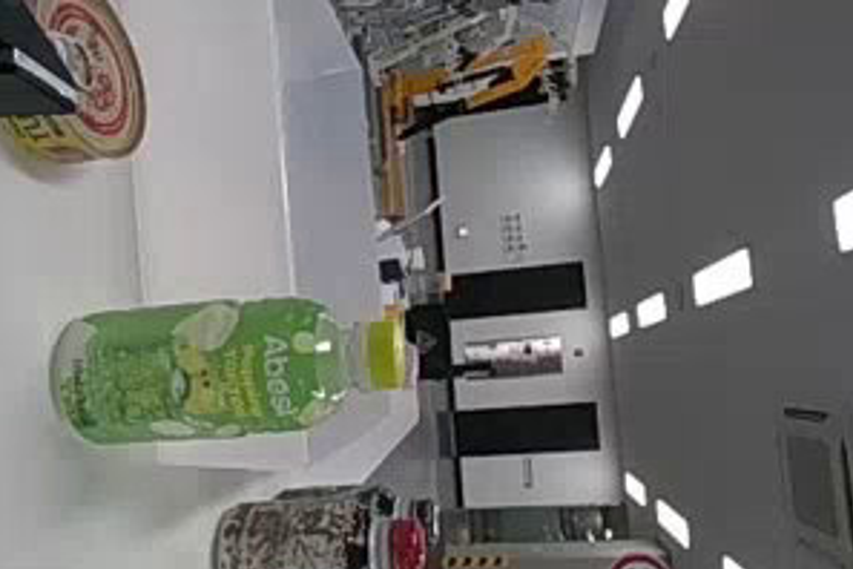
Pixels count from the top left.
Determine the length of the yellow-capped green bottle located at column 193, row 372.
(A) 333 mm
(B) 158 mm
Answer:
B
The yellow-capped green bottle located at column 193, row 372 width?
(A) 11 mm
(B) 33 mm
(C) 59 mm
(D) 19 mm
Answer:
C
